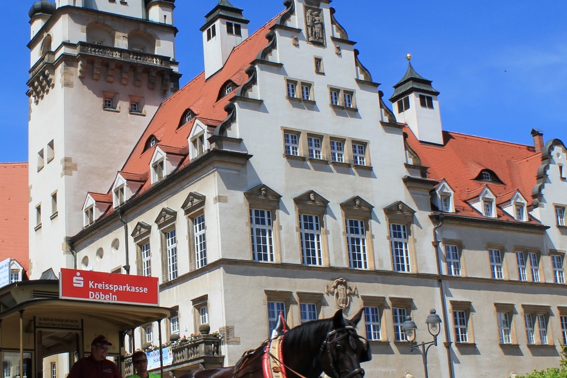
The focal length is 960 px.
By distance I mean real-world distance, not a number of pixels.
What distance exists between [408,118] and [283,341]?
43.0 meters

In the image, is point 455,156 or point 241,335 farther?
point 455,156

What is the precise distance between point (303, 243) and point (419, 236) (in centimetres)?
633

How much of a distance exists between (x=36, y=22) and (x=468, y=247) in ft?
90.3

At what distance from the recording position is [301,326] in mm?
11022

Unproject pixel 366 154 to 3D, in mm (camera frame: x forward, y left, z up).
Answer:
(41876, -3498, 1474)

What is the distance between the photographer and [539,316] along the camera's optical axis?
1822 inches

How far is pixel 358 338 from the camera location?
10.2 metres

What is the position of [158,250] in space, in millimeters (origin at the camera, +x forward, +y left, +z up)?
(40333, 5267, -2584)

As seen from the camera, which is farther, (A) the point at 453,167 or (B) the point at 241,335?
(A) the point at 453,167

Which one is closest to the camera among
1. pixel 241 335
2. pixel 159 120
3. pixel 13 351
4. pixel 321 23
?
pixel 13 351

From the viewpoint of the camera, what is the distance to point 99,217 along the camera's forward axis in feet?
152

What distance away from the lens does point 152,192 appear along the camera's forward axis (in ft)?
134

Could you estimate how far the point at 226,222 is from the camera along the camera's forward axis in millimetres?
36483

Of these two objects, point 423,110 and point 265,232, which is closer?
point 265,232

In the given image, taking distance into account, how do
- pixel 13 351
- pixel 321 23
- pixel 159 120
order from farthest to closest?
pixel 159 120
pixel 321 23
pixel 13 351

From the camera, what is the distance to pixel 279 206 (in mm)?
38261

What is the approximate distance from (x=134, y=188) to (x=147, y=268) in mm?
4163

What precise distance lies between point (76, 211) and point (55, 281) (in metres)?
35.6

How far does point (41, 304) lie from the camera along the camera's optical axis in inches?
491

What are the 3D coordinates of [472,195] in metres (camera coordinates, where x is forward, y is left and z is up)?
(47.50, -9.00, -0.31)

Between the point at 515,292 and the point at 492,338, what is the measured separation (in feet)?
10.1

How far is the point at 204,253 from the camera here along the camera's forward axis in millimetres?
37439
